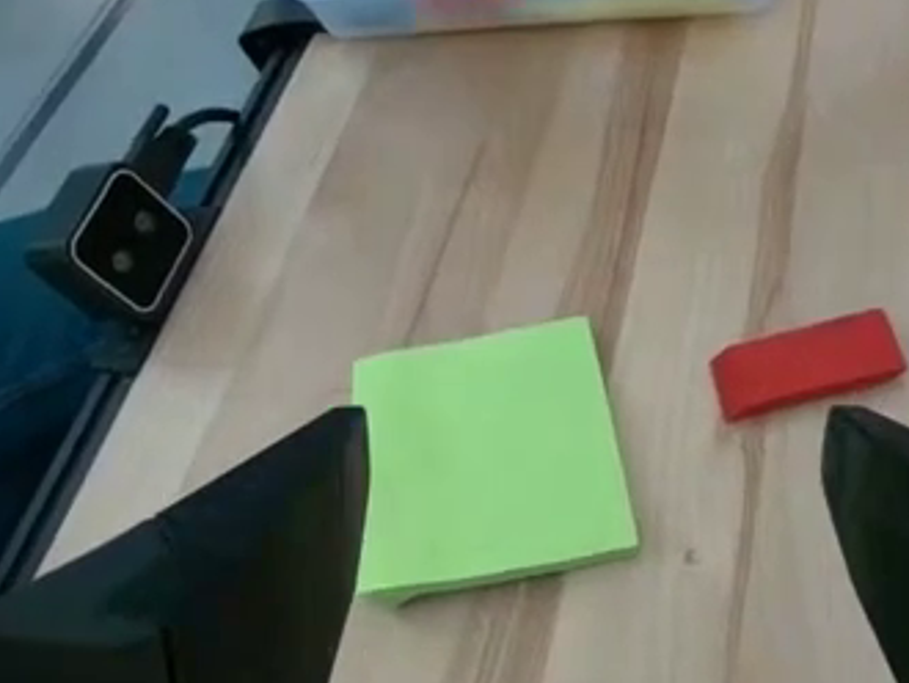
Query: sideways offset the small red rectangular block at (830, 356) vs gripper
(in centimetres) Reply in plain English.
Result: Around 7.7cm right.
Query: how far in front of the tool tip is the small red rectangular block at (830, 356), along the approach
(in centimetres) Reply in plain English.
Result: Around 12.5cm to go.
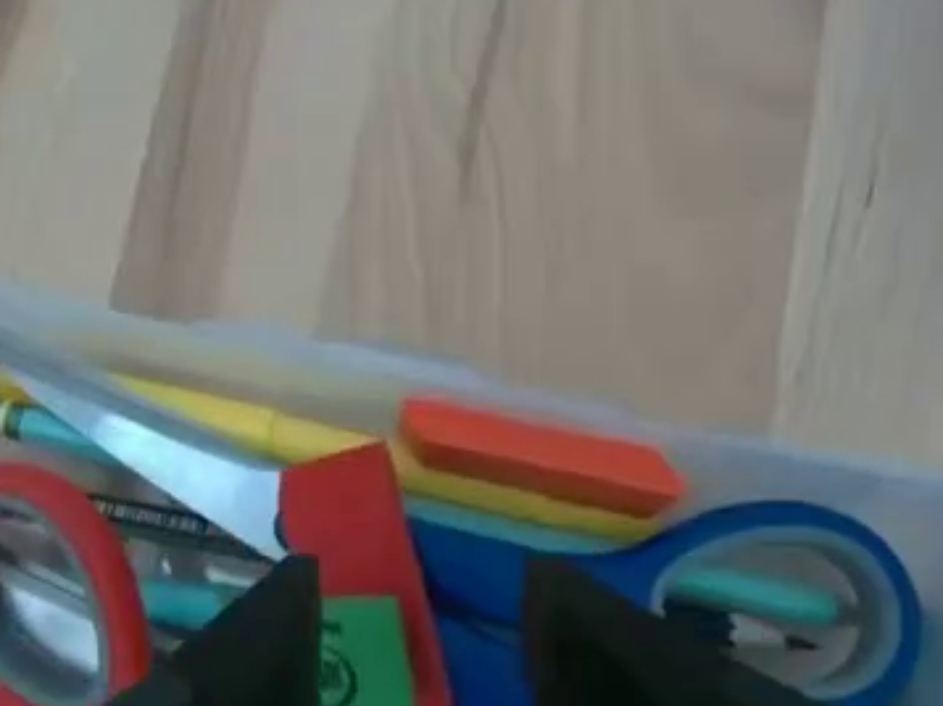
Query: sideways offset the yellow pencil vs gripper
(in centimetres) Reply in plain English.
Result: Around 2.3cm left.
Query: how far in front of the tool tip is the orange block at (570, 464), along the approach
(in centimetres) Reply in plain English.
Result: Around 3.3cm to go.
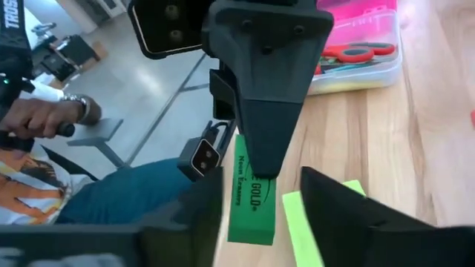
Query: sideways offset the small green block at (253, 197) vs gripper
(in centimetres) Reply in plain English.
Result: Around 0.4cm left.
